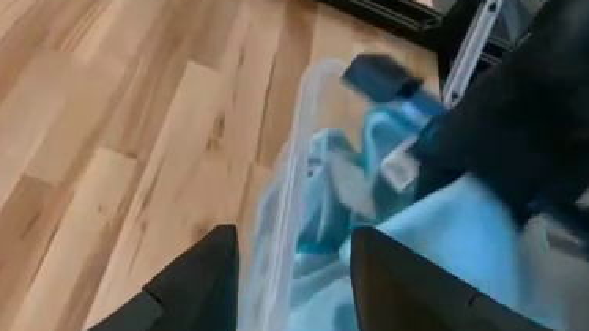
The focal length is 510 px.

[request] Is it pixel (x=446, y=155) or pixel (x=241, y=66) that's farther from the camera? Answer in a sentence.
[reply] That would be pixel (x=241, y=66).
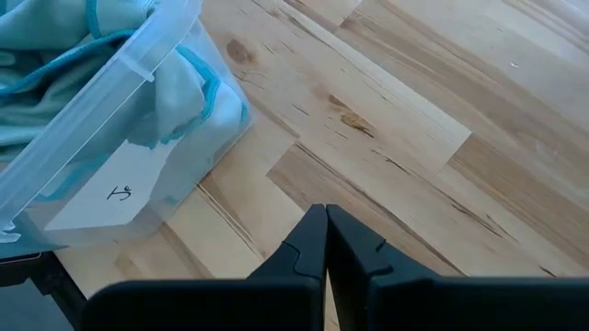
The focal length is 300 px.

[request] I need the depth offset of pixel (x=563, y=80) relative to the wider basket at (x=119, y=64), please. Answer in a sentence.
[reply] The gap is 0.116m.
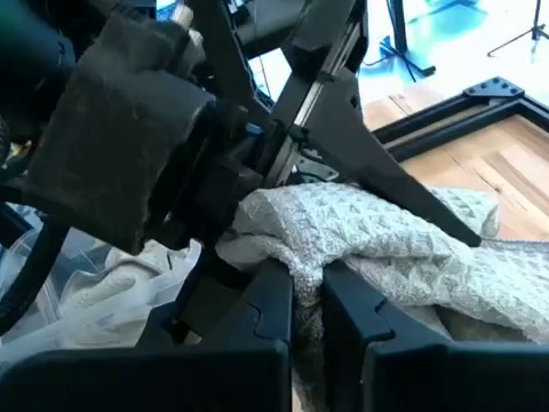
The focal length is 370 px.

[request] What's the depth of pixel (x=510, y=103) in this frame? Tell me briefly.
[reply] 0.546m, roughly.
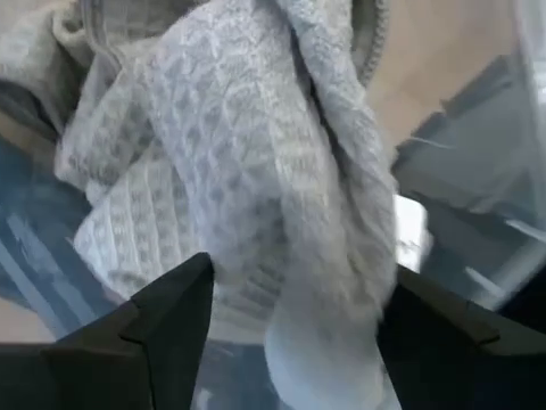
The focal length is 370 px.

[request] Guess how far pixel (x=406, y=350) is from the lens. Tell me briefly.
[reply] Somewhere near 0.080m.
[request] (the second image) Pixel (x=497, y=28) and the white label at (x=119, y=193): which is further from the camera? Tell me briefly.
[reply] pixel (x=497, y=28)
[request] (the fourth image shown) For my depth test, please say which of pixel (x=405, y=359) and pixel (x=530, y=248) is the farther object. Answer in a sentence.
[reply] The more distant is pixel (x=530, y=248).
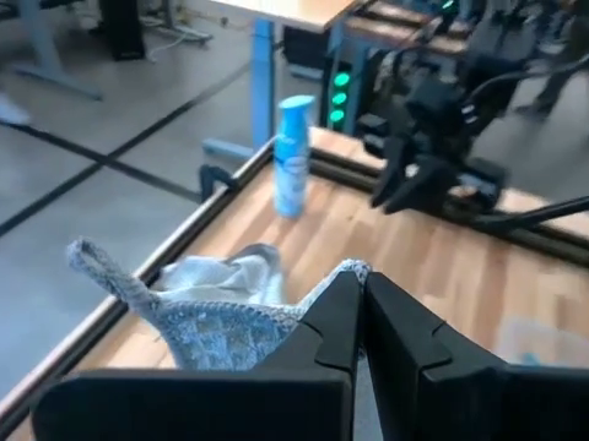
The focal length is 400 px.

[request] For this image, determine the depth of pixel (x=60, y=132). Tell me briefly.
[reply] About 2.487m.
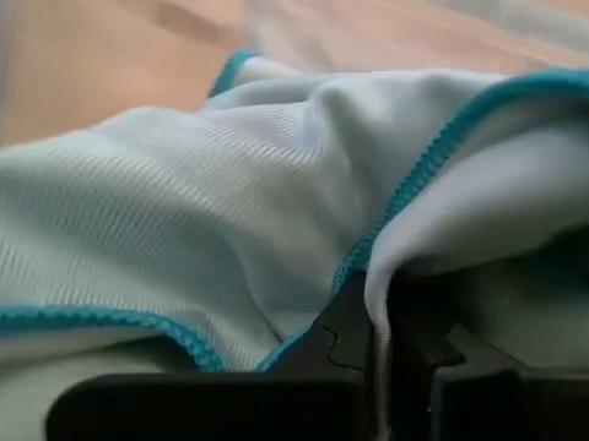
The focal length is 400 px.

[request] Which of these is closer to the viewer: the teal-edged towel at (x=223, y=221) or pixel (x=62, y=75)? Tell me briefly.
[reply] Going with the teal-edged towel at (x=223, y=221).
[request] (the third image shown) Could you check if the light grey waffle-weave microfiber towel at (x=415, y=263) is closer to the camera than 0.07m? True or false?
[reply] false
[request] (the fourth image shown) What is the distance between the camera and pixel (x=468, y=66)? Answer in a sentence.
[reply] I'd say 0.319m.
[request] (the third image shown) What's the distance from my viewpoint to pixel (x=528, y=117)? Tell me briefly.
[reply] Approximately 0.533m.
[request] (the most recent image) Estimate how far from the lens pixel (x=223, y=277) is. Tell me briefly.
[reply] About 0.119m from the camera.
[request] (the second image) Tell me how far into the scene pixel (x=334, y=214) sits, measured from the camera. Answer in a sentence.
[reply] I'd estimate 0.095m.
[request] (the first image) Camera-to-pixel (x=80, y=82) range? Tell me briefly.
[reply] Looks like 0.461m.
